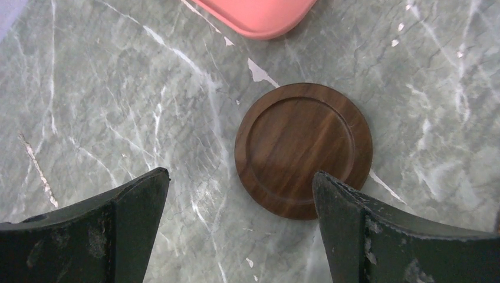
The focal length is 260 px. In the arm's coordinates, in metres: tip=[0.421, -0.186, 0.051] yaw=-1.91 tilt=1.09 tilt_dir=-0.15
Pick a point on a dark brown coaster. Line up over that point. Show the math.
Dark brown coaster: pixel (304, 135)
Going straight down, the gripper lands at: (254, 175)
Offset right in the picture ≈ 0.035 m
Offset up in the picture ≈ 0.025 m
Picture right, in the arm's axes = (cos(yaw), sin(yaw)) = (cos(-1.91), sin(-1.91)) = (-0.333, -0.943)
Picture up, in the arm's axes = (-sin(yaw), cos(yaw)) = (0.943, -0.333)
Move = offset right × picture right + offset up × picture up = 0.035 × (-0.333, -0.943) + 0.025 × (0.943, -0.333) = (0.012, -0.041) m
New position = tip + move = (0.421, -0.186) + (0.012, -0.041) = (0.433, -0.227) m
Distance to move = √(0.012² + (-0.041)²) = 0.043 m
Lined up before the move (within 0.02 m)? 0.043 ≥ 0.02, so no
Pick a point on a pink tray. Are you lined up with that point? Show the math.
Pink tray: pixel (261, 19)
Going straight down, the gripper lands at: (254, 175)
Offset right in the picture ≈ 0.006 m
Offset up in the picture ≈ 0.116 m
Picture right, in the arm's axes = (cos(yaw), sin(yaw)) = (cos(-1.91), sin(-1.91)) = (-0.333, -0.943)
Picture up, in the arm's axes = (-sin(yaw), cos(yaw)) = (0.943, -0.333)
Move = offset right × picture right + offset up × picture up = 0.006 × (-0.333, -0.943) + 0.116 × (0.943, -0.333) = (0.107, -0.044) m
New position = tip + move = (0.421, -0.186) + (0.107, -0.044) = (0.528, -0.230) m
Distance to move = √(0.107² + (-0.044)²) = 0.116 m
Lined up (within 0.02 m)? 0.116 ≥ 0.02, so no
